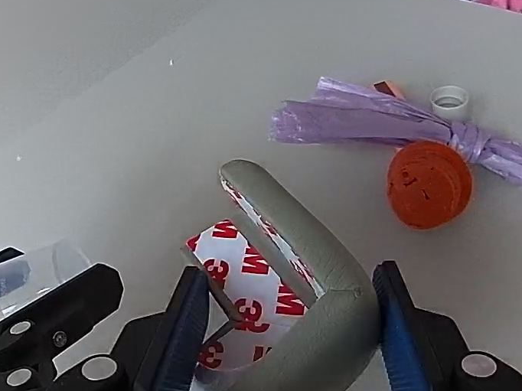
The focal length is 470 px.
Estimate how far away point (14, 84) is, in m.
0.40
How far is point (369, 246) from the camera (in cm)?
24.4
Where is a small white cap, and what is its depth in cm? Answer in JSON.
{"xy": [449, 101], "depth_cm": 27.9}
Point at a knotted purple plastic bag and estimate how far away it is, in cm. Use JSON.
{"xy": [390, 133], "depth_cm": 22.7}
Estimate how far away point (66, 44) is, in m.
0.42
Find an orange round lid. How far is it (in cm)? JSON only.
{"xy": [429, 183], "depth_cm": 21.9}
